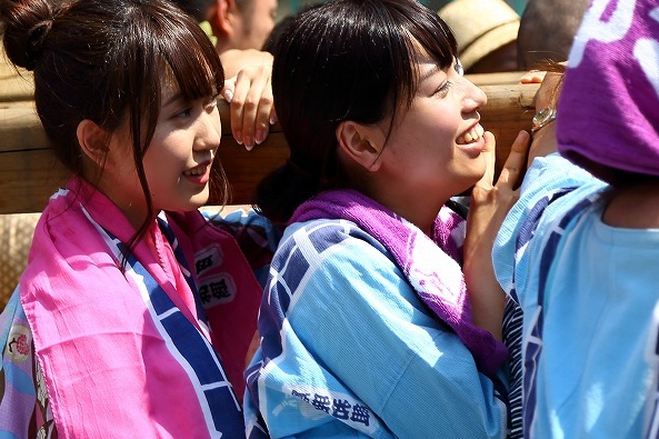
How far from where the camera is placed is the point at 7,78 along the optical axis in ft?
16.2

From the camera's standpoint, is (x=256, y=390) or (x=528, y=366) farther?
(x=256, y=390)

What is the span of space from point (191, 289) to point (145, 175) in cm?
35

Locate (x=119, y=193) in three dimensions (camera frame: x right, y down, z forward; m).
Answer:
(-0.36, -0.04, 3.91)

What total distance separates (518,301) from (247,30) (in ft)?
14.0

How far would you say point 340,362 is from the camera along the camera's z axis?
3.29 meters

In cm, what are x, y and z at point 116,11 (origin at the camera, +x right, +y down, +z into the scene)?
(-35, -34, 378)

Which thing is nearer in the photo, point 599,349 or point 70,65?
point 599,349

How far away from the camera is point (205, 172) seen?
3.84m

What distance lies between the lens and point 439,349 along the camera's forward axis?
3254 millimetres

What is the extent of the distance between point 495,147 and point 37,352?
0.84m

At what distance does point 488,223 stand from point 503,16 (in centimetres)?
269

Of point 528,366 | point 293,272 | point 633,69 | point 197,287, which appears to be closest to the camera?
point 633,69

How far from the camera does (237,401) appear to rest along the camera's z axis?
146 inches

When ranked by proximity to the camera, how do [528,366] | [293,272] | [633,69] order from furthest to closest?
1. [293,272]
2. [528,366]
3. [633,69]

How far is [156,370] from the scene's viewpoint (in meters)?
3.60

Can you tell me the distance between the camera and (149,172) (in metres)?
3.76

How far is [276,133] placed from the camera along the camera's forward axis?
392 centimetres

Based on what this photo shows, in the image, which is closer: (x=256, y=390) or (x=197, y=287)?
(x=256, y=390)

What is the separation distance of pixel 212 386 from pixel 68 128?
0.53 meters

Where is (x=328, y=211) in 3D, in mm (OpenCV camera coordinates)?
(-2, -12, 3573)

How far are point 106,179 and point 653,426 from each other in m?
1.76

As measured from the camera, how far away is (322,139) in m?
3.73
